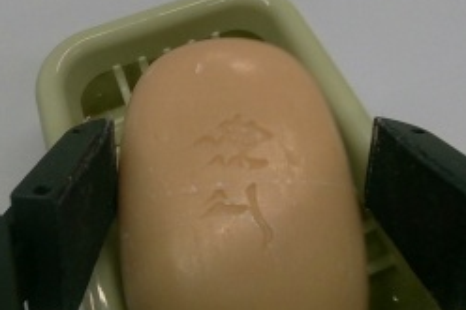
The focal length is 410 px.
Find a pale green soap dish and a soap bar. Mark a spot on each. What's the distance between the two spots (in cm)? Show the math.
Pale green soap dish: pixel (93, 68), depth ≈ 13.0 cm
Soap bar: pixel (245, 277), depth ≈ 7.0 cm
Gap in the image plane ≈ 6.1 cm
Depth gap = 13.0 − 7.0 = 6.0 cm
Straight-line distance = √(gap in the image plane² + depth gap²) = √(6.1² + 6.0²) = 8.6 cm
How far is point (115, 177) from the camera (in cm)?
9.0
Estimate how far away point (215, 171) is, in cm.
7.9
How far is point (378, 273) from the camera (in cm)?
9.4
